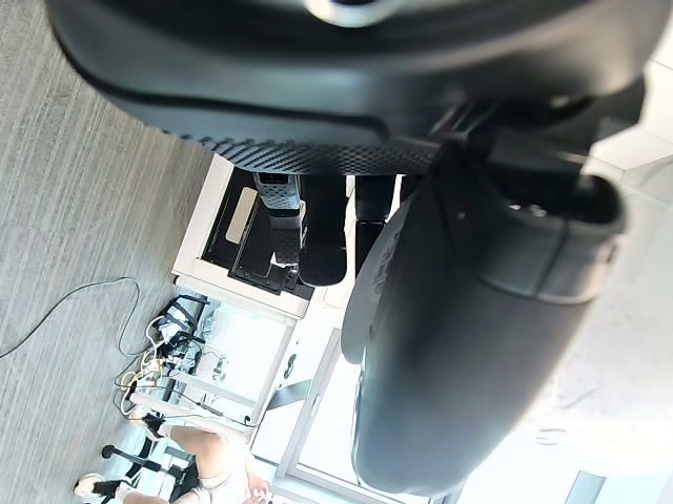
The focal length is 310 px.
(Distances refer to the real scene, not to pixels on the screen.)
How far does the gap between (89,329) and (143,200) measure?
0.534 metres

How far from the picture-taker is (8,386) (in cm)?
91.4

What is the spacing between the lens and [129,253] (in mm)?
1249

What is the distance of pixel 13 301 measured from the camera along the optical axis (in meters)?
0.844

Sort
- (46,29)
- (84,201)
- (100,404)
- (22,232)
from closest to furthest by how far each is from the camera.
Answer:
1. (46,29)
2. (22,232)
3. (84,201)
4. (100,404)

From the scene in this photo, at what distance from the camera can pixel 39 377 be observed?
1.021m

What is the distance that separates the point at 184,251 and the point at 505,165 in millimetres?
1781

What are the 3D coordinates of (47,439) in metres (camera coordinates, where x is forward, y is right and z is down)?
(1.154, -1.151, 0.653)

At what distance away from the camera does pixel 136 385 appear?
5.409 ft

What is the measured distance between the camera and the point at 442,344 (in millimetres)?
50

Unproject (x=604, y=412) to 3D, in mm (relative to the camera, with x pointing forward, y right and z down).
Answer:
(92, 75, 43)

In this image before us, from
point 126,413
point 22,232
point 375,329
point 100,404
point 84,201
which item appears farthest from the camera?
point 126,413

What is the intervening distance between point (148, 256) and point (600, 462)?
161.0 centimetres

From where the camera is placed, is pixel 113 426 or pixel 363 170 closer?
pixel 363 170

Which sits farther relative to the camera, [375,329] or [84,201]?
[84,201]

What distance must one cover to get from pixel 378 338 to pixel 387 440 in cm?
2.3

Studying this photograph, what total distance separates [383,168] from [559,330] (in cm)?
5.5

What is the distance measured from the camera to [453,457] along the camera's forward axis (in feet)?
0.204

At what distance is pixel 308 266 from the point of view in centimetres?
15.8

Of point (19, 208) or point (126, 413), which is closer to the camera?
point (19, 208)

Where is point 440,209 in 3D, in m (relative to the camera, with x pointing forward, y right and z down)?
(0.049, 0.014, -0.009)

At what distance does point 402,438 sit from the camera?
0.064m

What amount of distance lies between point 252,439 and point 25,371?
1025mm
